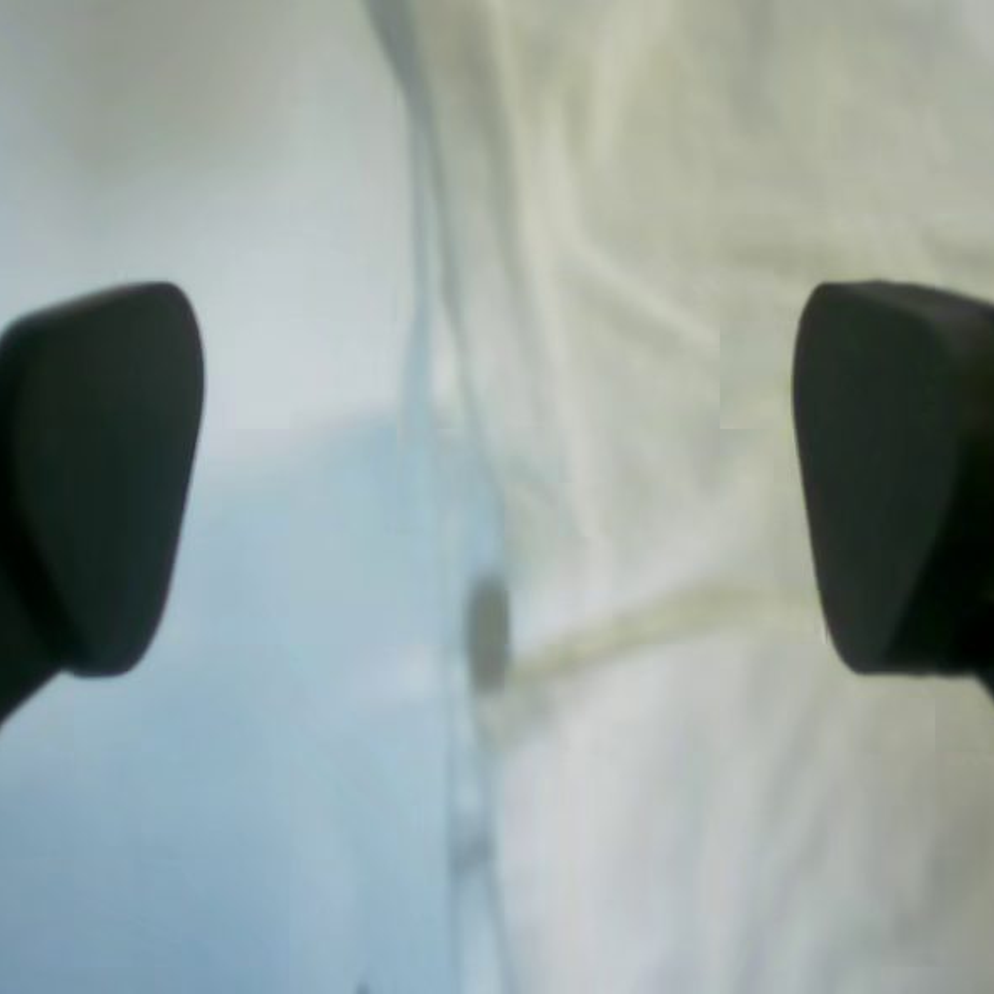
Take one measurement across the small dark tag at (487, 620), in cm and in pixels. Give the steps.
Actual size ≈ 2.1 cm
Opposite edges: (487, 574), (487, 692)
Size in pixels = 692 − 574 = 118 px
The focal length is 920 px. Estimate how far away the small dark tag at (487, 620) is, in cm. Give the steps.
Depth = focal length × actual size ÷ size in pixels = 920 × 2.1 ÷ 118 = 16.4 cm
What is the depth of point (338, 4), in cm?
18.2
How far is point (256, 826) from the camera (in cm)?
15.7
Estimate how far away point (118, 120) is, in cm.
17.7
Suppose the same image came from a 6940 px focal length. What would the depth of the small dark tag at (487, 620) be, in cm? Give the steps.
Depth = focal length × actual size ÷ size in pixels = 6940 × 2.1 ÷ 118 = 123.5 cm
